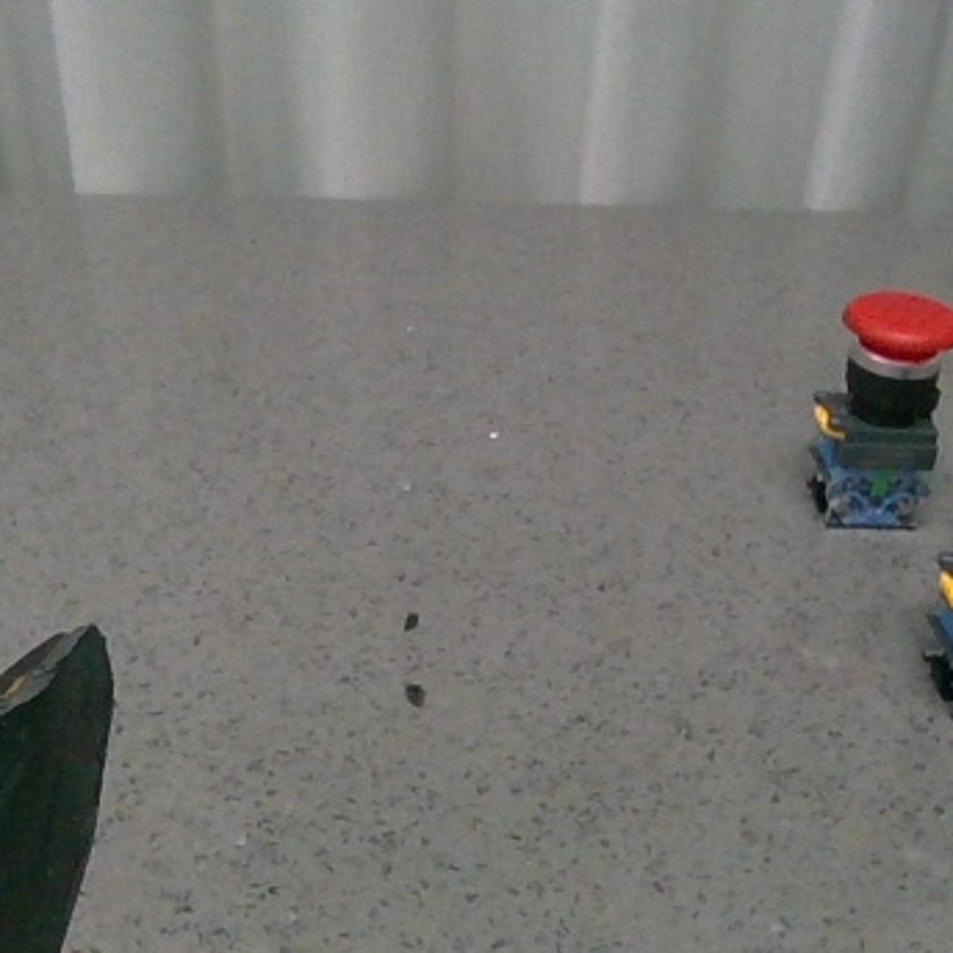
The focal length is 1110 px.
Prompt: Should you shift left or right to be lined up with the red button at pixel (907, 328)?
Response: Right, that's it.

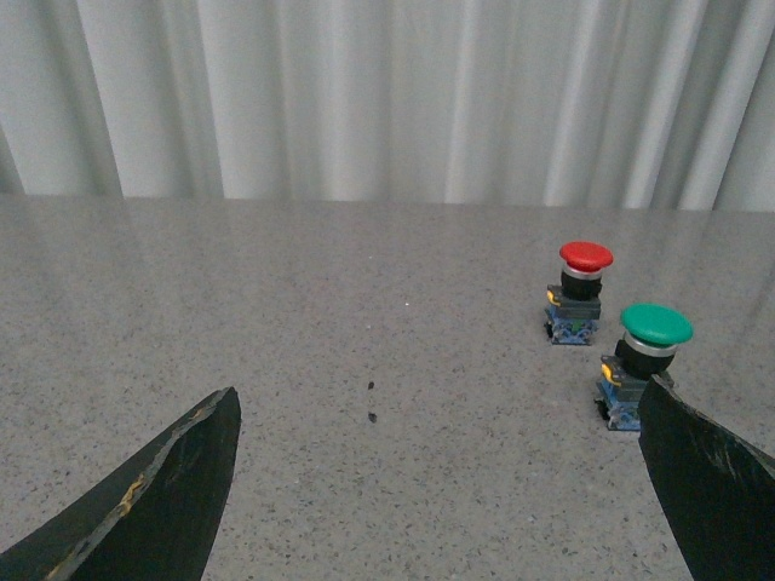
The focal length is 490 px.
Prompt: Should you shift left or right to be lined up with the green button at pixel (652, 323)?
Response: Right, that's it.

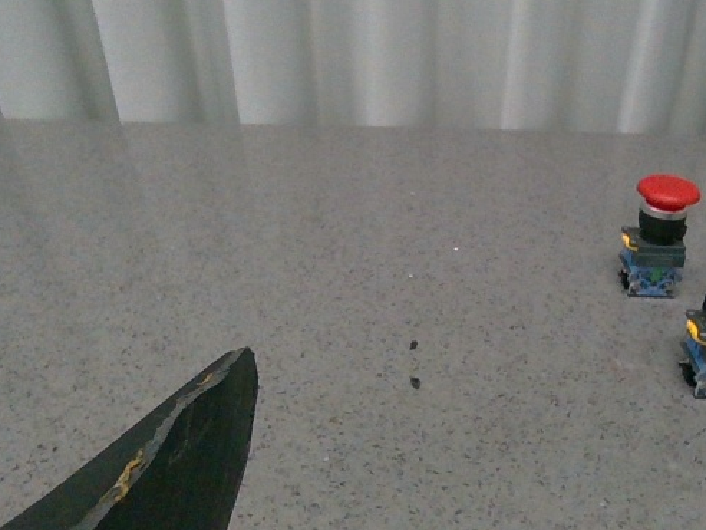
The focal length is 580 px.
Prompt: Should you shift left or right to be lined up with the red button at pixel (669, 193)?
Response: Right, that's it.

